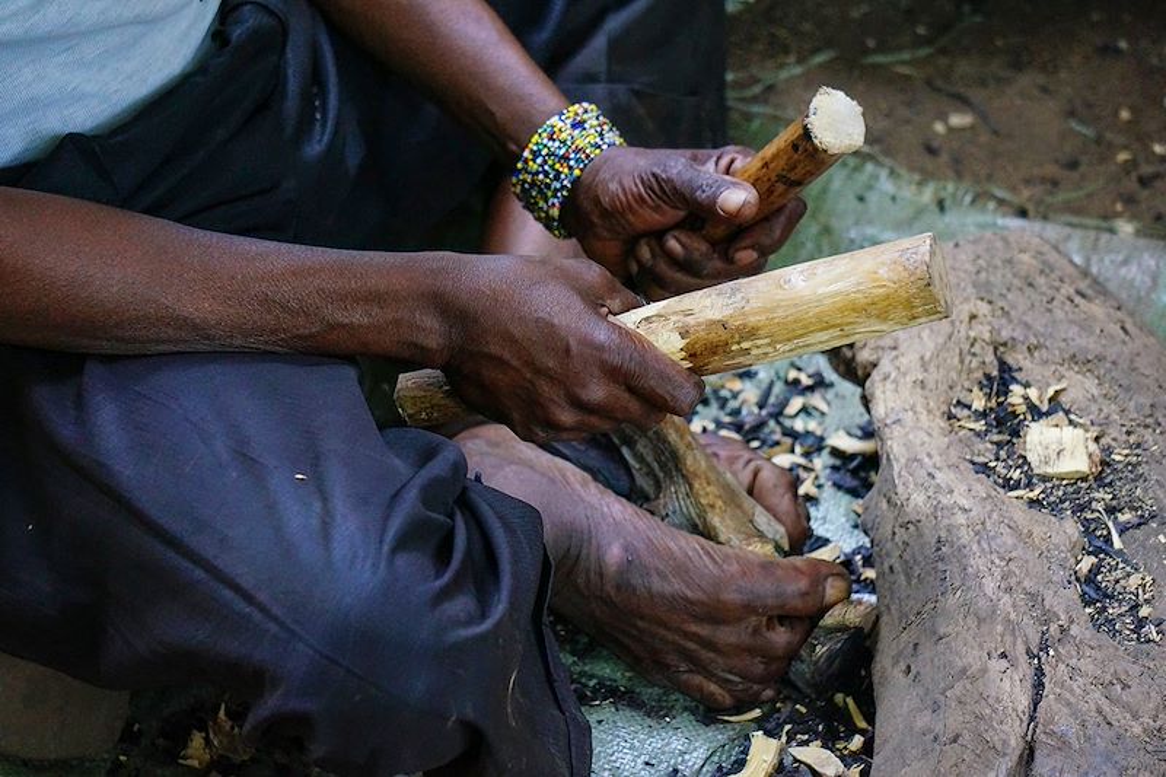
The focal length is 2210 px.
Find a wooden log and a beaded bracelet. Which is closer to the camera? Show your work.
Wooden log: at (763, 317), depth: about 101.5 cm
Beaded bracelet: at (560, 161), depth: about 118.3 cm
Depths: 101.5 < 118.3
Answer: wooden log
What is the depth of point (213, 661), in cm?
96.0
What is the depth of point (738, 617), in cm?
112.6
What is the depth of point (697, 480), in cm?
117.5
